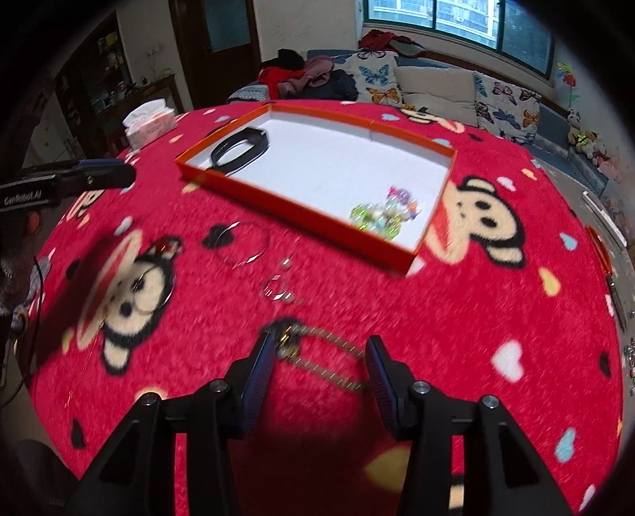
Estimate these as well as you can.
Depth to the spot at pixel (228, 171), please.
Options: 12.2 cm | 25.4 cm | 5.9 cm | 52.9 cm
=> 25.4 cm
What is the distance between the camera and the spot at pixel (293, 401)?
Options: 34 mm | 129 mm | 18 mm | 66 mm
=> 129 mm
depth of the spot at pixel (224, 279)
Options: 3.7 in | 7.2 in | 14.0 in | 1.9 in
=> 7.2 in
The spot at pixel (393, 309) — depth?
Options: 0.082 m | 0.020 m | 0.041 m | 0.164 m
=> 0.164 m
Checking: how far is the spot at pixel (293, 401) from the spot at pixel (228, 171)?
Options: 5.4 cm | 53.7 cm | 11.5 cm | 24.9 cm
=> 24.9 cm
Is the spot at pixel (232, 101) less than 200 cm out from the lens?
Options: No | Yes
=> Yes
